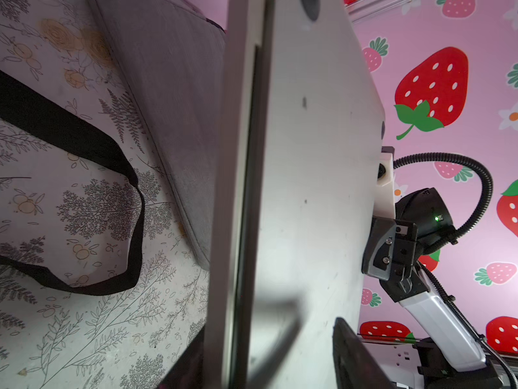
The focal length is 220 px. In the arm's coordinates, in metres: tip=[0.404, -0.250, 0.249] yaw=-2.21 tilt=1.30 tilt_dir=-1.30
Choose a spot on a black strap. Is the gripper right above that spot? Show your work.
Black strap: pixel (76, 148)
Going straight down, the gripper lands at: (279, 325)
Offset right in the picture ~ -0.015 m
Offset up in the picture ~ 0.147 m
Picture right, in the arm's axes = (cos(yaw), sin(yaw)) = (cos(-2.21), sin(-2.21)) = (-0.597, -0.803)
Picture up, in the arm's axes = (-sin(yaw), cos(yaw)) = (0.803, -0.597)
Move = offset right * picture right + offset up * picture up = -0.015 * (-0.597, -0.803) + 0.147 * (0.803, -0.597) = (0.127, -0.076) m
New position = tip + move = (0.404, -0.250) + (0.127, -0.076) = (0.531, -0.326) m
Distance to move = sqrt(0.127**2 + (-0.076)**2) = 0.148 m
Lined up (within 0.02 m)? 0.148 >= 0.02, so no
